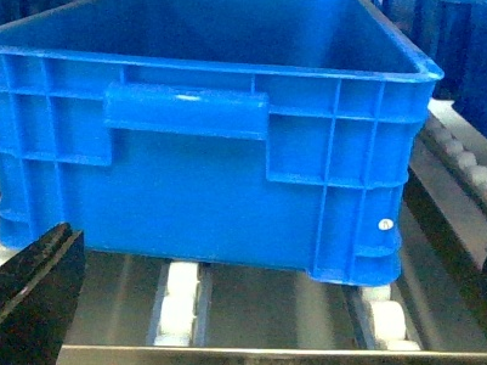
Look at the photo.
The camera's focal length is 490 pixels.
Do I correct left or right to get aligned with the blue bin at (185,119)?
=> Left
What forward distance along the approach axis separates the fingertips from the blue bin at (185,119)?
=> Approx. 7.2 in
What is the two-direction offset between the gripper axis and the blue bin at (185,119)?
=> Left 1.8 in / down 3.3 in
